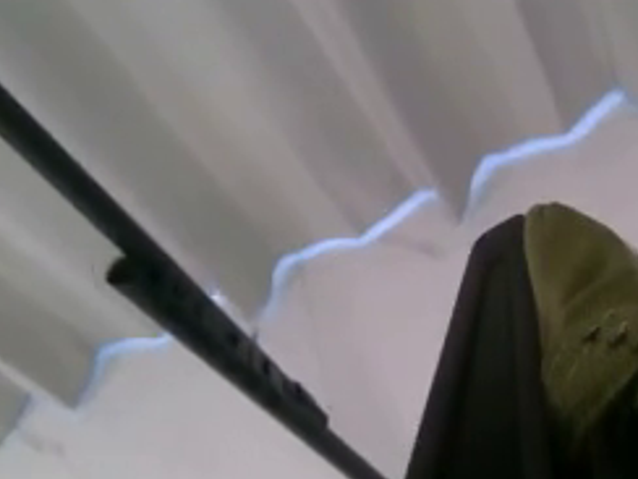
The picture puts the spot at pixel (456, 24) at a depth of 1.30m.
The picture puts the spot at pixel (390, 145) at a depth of 1.42m.
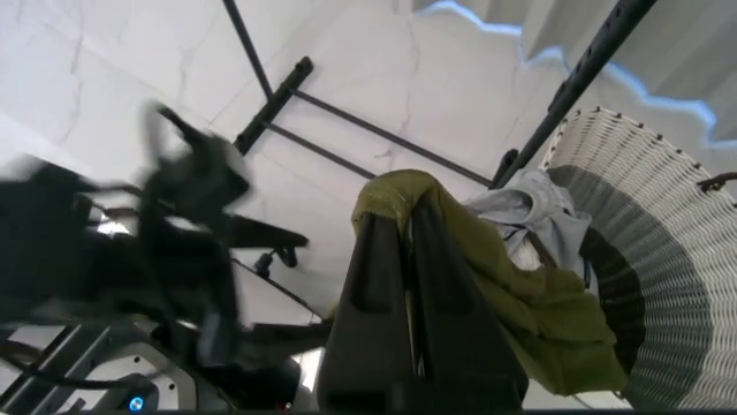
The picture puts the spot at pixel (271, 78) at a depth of 1.24m.
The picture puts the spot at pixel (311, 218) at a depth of 1.05m.
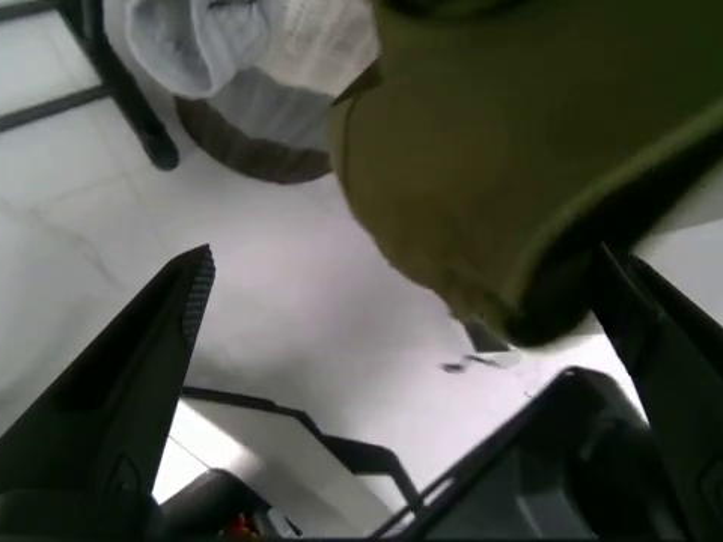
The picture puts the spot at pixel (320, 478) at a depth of 0.52m.
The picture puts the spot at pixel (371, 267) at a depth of 0.88m.
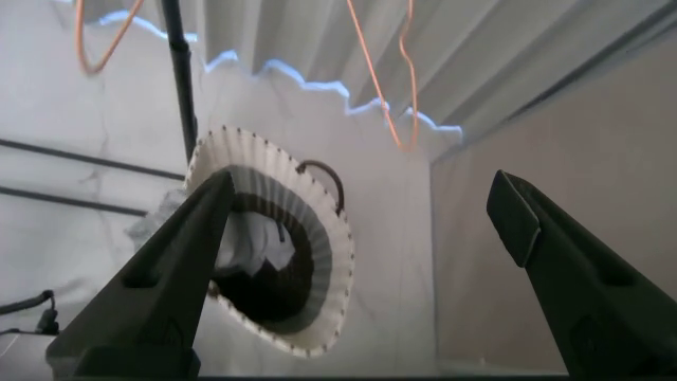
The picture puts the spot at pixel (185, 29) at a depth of 1.28m.
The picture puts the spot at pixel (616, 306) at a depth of 0.11m.
